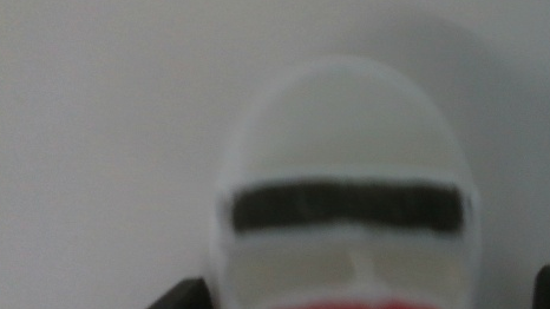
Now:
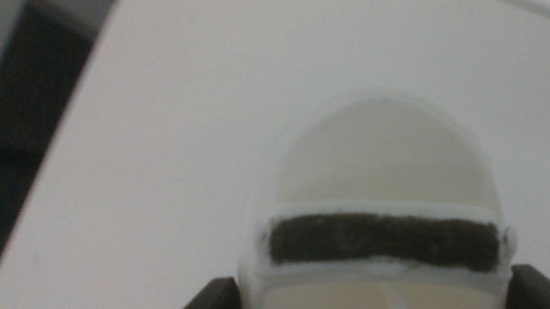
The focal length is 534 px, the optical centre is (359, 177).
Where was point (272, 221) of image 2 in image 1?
moved
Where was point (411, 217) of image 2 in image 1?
moved
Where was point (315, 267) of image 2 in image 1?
moved
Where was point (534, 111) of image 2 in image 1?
out of view
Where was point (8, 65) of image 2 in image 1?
out of view
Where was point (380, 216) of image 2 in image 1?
moved
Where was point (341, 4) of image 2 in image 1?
out of view
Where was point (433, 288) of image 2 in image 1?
moved
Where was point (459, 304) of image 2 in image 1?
moved
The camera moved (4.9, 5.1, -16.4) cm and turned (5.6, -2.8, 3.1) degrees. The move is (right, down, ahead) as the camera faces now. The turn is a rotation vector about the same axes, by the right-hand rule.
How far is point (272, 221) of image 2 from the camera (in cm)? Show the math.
Match in image 1: it moved, so can't triangulate
Depth by eye ≈ 9.4 cm
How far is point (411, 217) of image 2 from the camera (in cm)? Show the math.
Match in image 1: it moved, so can't triangulate
Depth by eye ≈ 9.0 cm
